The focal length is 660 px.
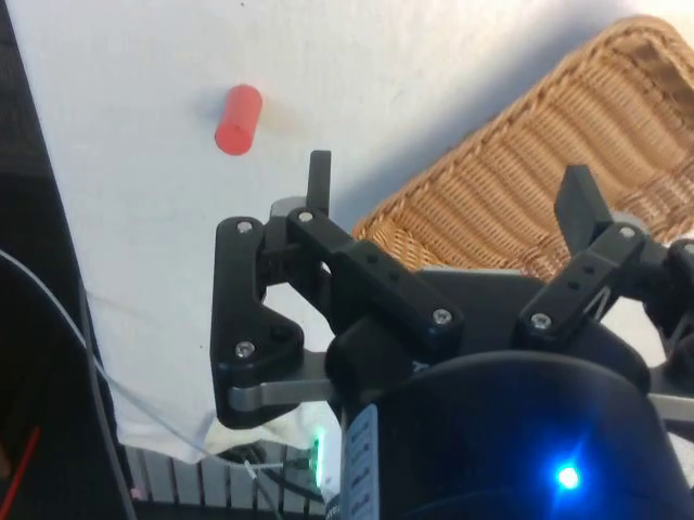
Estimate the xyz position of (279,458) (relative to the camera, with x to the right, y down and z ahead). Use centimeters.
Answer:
(-9.9, 26.4, 93.3)

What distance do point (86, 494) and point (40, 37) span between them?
77.2cm

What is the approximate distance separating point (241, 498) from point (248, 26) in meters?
0.74

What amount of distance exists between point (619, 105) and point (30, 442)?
1.00m

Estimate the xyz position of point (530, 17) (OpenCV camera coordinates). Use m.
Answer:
(0.136, -0.191, 0.499)

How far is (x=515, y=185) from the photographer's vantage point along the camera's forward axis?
59.5cm

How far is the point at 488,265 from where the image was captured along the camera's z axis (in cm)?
66.4

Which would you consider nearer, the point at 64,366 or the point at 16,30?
the point at 16,30

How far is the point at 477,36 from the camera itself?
1.672 feet

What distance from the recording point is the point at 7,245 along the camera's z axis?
1.50 m

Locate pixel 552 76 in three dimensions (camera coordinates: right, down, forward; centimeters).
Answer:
(14.4, -13.8, 47.0)

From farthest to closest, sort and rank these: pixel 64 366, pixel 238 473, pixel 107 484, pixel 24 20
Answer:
pixel 64 366 > pixel 107 484 > pixel 238 473 > pixel 24 20

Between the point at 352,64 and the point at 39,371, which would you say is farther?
the point at 39,371

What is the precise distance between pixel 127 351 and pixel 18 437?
423mm

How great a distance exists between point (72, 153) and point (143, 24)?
15.0 cm

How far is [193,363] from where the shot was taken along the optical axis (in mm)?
796

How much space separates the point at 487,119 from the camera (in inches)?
22.00

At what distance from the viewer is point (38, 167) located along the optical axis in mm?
1573

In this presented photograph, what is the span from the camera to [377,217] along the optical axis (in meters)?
0.56

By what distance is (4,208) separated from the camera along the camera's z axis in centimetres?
155.1

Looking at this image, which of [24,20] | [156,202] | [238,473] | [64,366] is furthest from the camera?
[64,366]

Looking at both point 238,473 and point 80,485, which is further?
point 80,485

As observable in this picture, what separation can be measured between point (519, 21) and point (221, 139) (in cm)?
24.3
